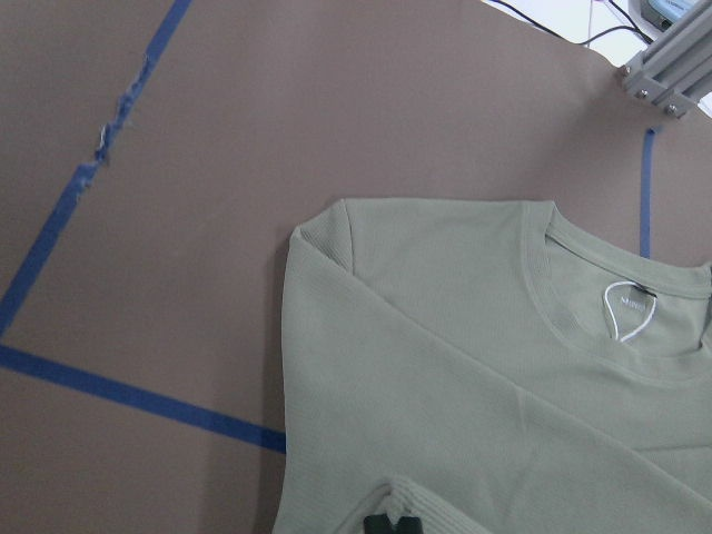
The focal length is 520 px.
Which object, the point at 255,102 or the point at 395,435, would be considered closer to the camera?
the point at 395,435

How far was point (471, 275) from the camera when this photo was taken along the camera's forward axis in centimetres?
35.6

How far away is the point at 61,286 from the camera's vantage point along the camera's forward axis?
27.6 cm

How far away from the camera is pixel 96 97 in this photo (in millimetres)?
322

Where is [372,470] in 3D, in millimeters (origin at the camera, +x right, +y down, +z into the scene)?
(9, 111, 286)

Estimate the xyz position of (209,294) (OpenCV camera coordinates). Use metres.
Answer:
(-0.085, 0.014, 0.299)

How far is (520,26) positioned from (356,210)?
262 mm

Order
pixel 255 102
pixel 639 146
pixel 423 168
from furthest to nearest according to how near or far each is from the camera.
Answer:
pixel 639 146
pixel 423 168
pixel 255 102

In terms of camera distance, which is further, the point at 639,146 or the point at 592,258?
the point at 639,146

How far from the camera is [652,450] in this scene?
1.148 feet

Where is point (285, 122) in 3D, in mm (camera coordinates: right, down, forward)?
(-49, -101, 356)

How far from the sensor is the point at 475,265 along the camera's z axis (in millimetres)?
360

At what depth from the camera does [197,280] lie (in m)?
0.299

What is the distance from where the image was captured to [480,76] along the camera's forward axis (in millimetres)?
428

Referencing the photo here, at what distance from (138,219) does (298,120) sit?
12.8 cm

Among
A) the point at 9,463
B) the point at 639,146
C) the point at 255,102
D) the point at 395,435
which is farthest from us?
the point at 639,146

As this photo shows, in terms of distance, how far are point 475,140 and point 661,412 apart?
0.238 m

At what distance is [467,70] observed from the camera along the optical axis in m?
0.427

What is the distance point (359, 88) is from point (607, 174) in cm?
22.0

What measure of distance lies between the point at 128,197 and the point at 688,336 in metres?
0.410

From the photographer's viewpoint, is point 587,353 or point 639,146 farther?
point 639,146

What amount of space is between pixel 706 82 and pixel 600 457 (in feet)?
1.109

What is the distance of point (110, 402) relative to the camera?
26.4 centimetres
